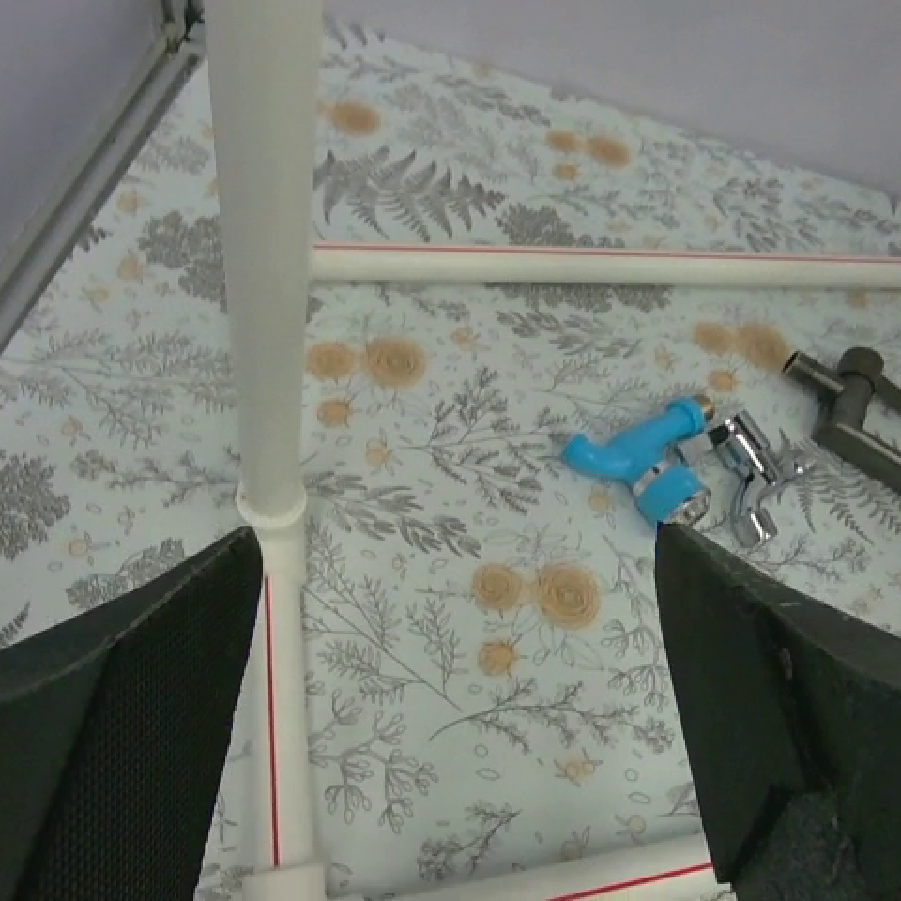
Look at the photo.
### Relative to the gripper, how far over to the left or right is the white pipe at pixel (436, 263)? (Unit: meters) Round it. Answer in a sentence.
For the fingers to line up with the white pipe at pixel (436, 263), the hand should shift 0.02 meters to the left.

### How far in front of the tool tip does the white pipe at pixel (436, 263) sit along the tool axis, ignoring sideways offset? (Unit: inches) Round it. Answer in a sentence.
The forward offset of the white pipe at pixel (436, 263) from the gripper's fingertips along the gripper's pointing direction is 13 inches.

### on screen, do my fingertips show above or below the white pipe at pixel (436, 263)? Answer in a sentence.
The fingertips appear below the white pipe at pixel (436, 263) in the camera image.

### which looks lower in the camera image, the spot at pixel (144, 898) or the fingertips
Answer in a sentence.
In the camera image, the spot at pixel (144, 898) appears lower than the fingertips.

